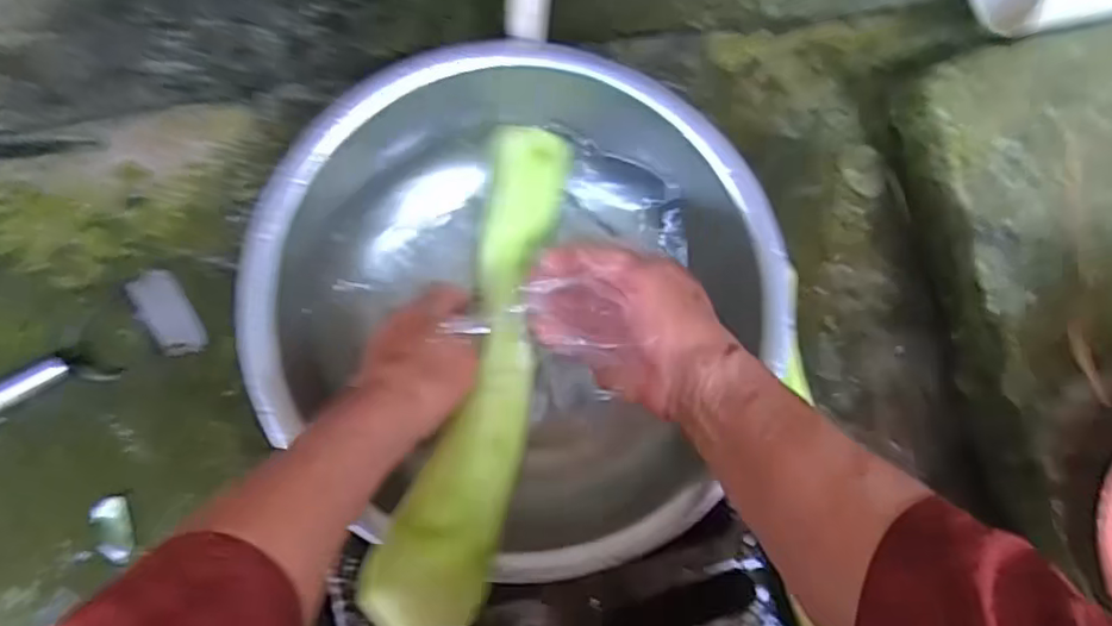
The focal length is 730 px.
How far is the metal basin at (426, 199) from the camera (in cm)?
47.3
